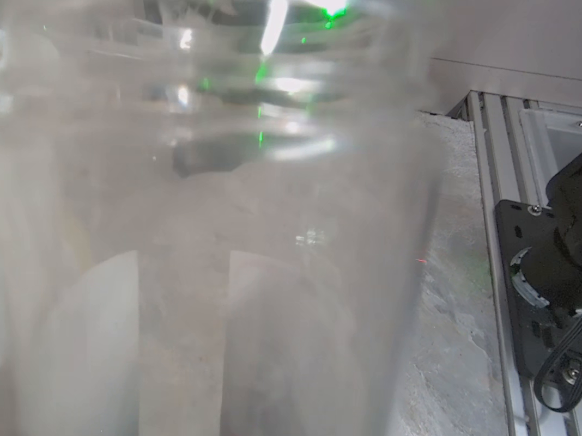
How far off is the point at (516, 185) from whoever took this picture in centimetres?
54.5 cm.
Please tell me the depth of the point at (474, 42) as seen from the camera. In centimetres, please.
60.5 cm.
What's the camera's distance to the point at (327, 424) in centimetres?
31.5 cm.
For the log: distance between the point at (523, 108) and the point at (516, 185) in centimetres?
16.4 cm.
